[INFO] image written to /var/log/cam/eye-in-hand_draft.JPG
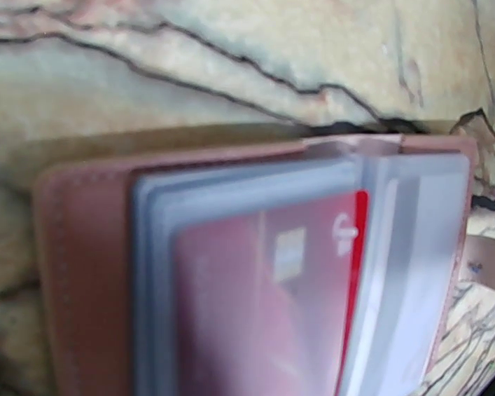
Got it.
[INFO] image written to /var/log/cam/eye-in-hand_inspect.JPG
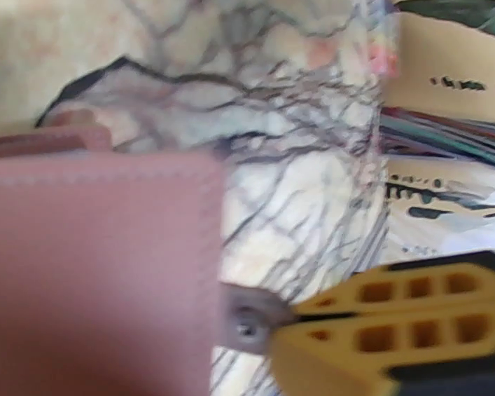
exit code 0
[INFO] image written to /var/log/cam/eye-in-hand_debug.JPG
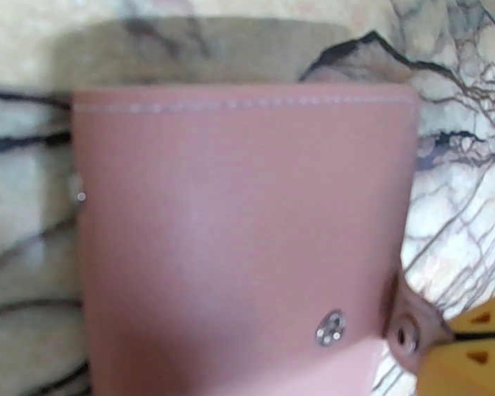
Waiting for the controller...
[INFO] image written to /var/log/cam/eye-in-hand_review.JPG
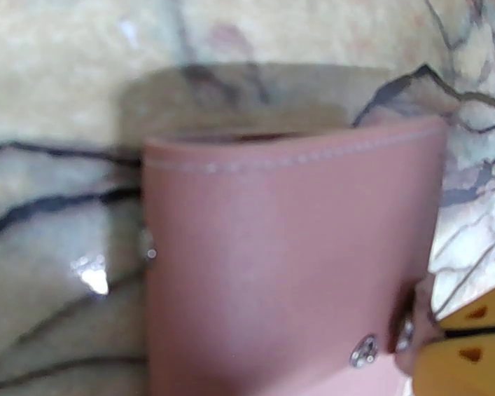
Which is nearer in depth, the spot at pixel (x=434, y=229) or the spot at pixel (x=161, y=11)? the spot at pixel (x=161, y=11)
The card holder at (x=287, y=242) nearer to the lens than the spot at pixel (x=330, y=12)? yes
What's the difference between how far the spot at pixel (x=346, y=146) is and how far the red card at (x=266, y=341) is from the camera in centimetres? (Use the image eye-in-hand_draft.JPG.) 2.2 centimeters
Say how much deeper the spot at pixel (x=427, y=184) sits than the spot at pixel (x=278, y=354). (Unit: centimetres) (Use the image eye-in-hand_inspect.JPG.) 53.2 centimeters
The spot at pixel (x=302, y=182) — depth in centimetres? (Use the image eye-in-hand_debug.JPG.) 8.3 centimeters
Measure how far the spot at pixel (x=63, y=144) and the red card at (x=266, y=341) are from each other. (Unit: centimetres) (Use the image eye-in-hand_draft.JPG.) 5.9 centimeters
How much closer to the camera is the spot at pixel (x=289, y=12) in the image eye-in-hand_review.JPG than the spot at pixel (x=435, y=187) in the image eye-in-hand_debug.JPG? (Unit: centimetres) 9.8 centimeters
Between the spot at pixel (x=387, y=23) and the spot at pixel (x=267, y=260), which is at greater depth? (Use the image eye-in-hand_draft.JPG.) the spot at pixel (x=387, y=23)
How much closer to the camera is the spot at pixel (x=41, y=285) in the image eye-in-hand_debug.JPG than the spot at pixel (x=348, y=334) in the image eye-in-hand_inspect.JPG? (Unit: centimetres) 3.2 centimeters
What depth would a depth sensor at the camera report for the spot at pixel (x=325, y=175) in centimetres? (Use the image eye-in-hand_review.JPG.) 7.5 centimeters
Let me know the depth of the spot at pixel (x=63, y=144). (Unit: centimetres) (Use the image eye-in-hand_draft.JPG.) 7.3 centimeters
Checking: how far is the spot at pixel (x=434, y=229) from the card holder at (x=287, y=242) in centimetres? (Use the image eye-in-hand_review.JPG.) 5.3 centimeters
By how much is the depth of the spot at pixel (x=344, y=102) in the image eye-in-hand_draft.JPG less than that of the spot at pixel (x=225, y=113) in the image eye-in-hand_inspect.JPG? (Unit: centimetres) 7.7 centimeters
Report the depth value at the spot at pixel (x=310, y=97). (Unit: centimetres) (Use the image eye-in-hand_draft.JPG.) 11.1 centimeters
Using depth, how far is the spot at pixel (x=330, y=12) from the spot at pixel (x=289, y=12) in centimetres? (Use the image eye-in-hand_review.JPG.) 1.3 centimeters
